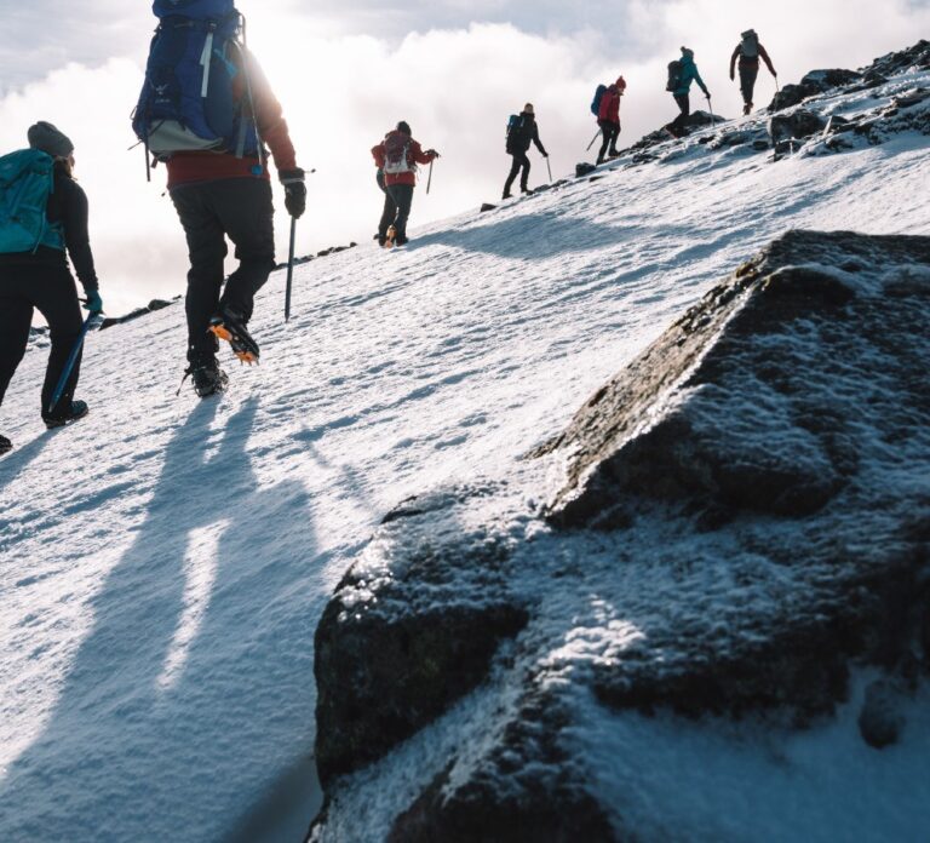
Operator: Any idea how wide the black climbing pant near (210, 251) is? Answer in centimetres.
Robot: Close to 33.8 cm.
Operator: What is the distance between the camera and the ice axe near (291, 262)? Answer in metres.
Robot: 4.684 m from the camera.
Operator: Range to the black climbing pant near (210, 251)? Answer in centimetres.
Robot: The depth is 408.1 cm.
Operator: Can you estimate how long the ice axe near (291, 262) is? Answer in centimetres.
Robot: Around 67.9 cm long.
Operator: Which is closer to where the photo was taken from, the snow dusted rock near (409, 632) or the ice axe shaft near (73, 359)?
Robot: That would be the snow dusted rock.
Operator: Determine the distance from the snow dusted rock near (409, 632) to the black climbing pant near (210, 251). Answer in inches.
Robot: About 95.0 in apart.
